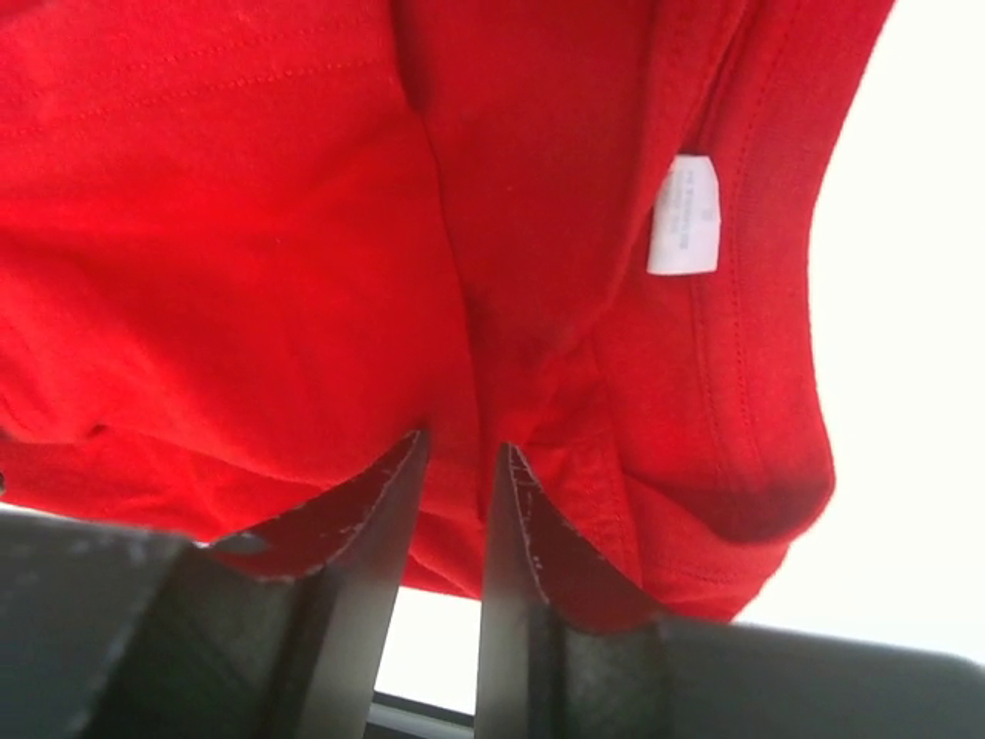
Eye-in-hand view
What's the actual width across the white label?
14 mm

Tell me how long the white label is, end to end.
24 mm

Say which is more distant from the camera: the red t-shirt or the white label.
the red t-shirt

